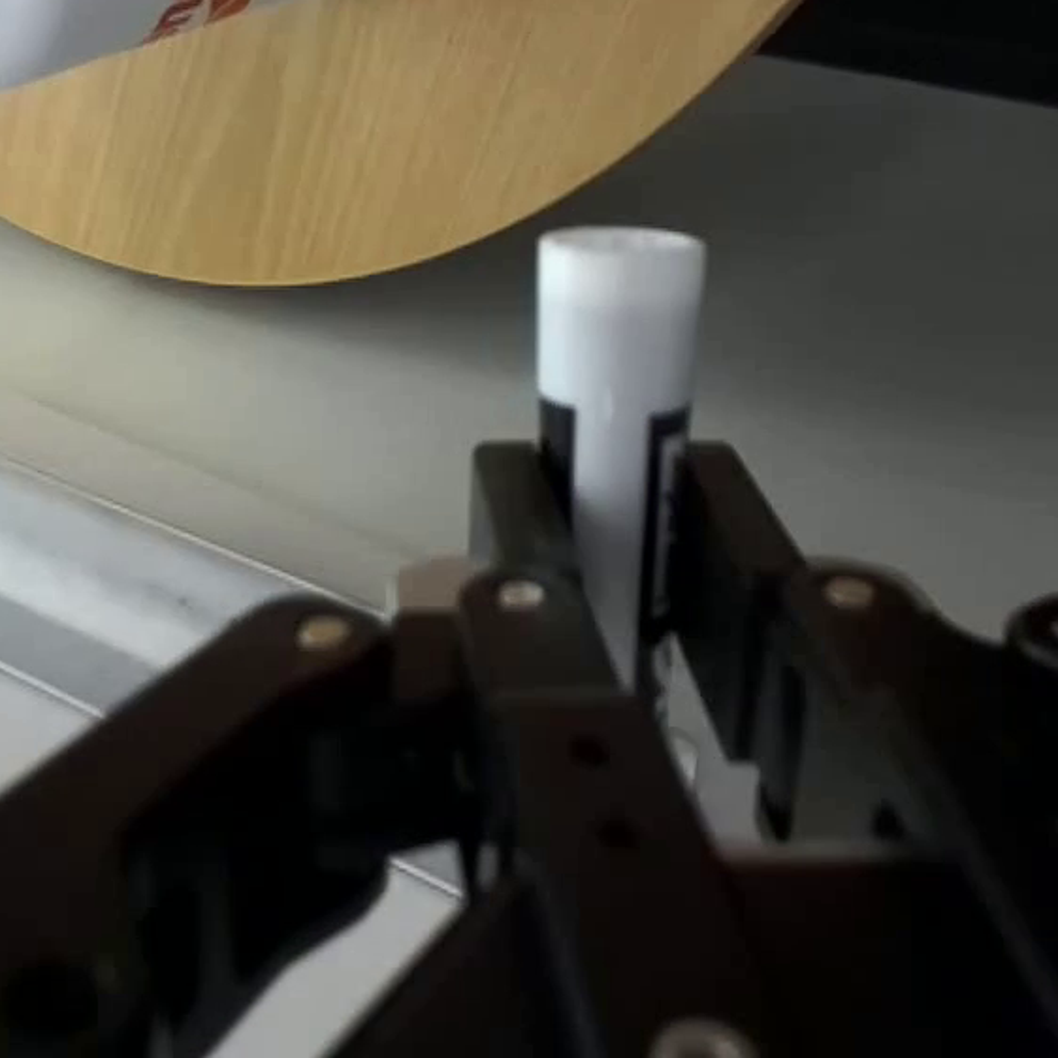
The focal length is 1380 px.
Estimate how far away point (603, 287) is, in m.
0.157
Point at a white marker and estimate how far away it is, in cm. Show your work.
Position in the image: (618, 273)
Edge pixels: (542, 455), (675, 466)
Size in the image = sqrt((675 - 542)^2 + (466 - 455)^2) = 133 px
Real size: about 1.5 cm
Depth = focal length * real size / size in the image = 1380 * 1.5 / 133 = 15.6 cm
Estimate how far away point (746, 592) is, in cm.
13.5
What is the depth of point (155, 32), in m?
0.423
